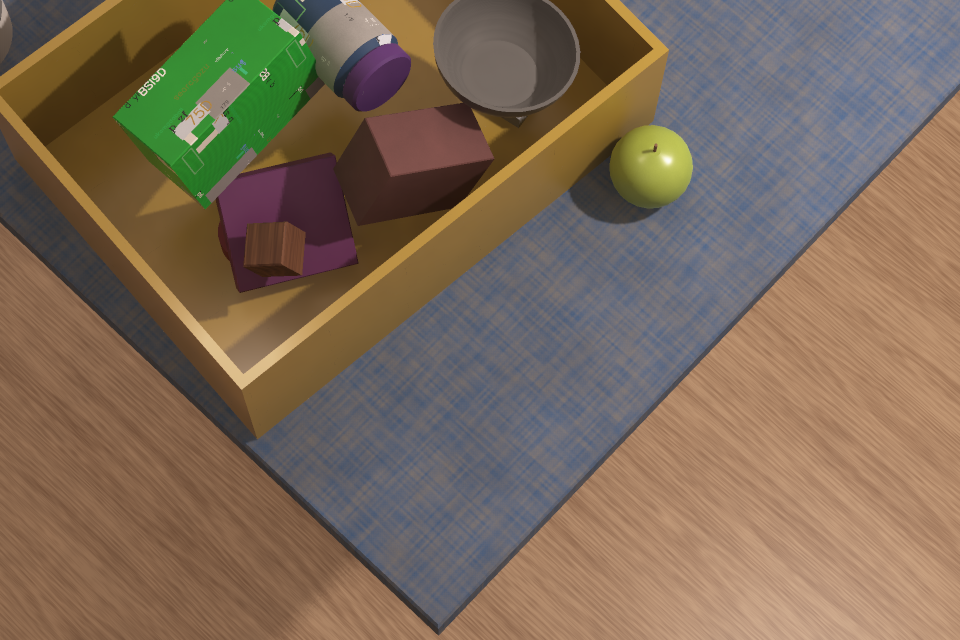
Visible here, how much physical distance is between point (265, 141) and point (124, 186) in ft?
0.481

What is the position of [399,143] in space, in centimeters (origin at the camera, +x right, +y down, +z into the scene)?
(-5.8, -12.6, 143.0)

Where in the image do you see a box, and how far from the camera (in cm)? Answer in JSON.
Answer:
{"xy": [412, 163], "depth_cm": 142.6}

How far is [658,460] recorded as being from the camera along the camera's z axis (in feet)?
8.021

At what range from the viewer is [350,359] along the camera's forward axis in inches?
58.75

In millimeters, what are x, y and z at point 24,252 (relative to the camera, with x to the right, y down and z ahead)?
(-576, -85, 2526)

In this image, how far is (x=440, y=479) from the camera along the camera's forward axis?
1.473m

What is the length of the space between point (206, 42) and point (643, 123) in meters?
0.354

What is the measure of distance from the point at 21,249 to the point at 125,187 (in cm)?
102.8

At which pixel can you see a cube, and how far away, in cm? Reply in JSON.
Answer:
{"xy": [274, 249], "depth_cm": 144.0}

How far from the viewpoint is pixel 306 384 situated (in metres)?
1.463

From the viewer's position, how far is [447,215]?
141.5 cm

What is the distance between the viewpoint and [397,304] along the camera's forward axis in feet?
4.823

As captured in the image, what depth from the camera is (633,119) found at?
1.533 m

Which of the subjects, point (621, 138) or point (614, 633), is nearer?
point (621, 138)

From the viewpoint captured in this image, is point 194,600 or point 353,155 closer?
point 353,155

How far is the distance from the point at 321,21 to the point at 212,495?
109.1 centimetres

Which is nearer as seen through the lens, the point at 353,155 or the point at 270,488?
the point at 353,155

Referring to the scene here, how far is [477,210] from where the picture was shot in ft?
4.701
